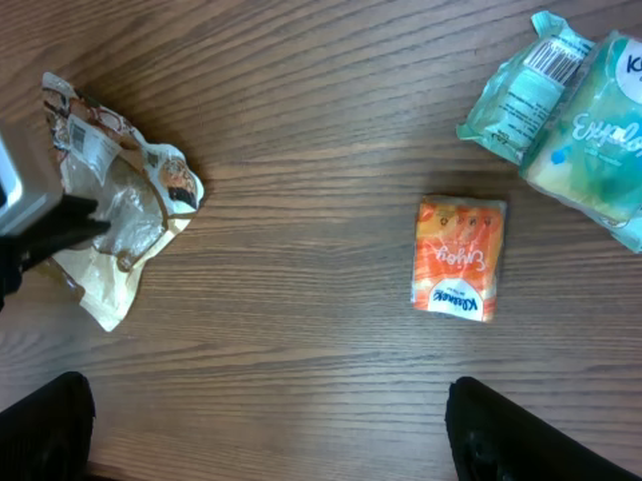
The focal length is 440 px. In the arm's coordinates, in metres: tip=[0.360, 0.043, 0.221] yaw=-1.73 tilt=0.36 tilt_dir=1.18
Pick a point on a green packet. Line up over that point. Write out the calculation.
Green packet: pixel (522, 91)
Where the gripper would land: (398, 183)
Error right in the picture: about 0.063 m
Error up in the picture: about 0.062 m
Picture right, in the arm's axes = (cos(yaw), sin(yaw)) = (cos(-1.73), sin(-1.73)) = (-0.159, -0.987)
Picture up, in the arm's axes = (-sin(yaw), cos(yaw)) = (0.987, -0.159)
Move = error right * picture right + error up * picture up = 0.063 * (-0.159, -0.987) + 0.062 * (0.987, -0.159) = (0.051, -0.072) m
New position = tip + move = (0.360, 0.043) + (0.051, -0.072) = (0.411, -0.029) m
Distance to move = sqrt(0.051^2 + (-0.072)^2) = 0.088 m
Already lined up (within 0.02 m)? 0.088 >= 0.02, so no
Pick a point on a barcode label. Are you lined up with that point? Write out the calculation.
Barcode label: pixel (553, 60)
Where the gripper would land: (398, 183)
Error right in the picture: about 0.075 m
Error up in the picture: about 0.077 m
Picture right, in the arm's axes = (cos(yaw), sin(yaw)) = (cos(-1.73), sin(-1.73)) = (-0.159, -0.987)
Picture up, in the arm's axes = (-sin(yaw), cos(yaw)) = (0.987, -0.159)
Move = error right * picture right + error up * picture up = 0.075 * (-0.159, -0.987) + 0.077 * (0.987, -0.159) = (0.064, -0.086) m
New position = tip + move = (0.360, 0.043) + (0.064, -0.086) = (0.424, -0.043) m
Distance to move = sqrt(0.064^2 + (-0.086)^2) = 0.107 m
Lined up (within 0.02 m)? 0.107 >= 0.02, so no
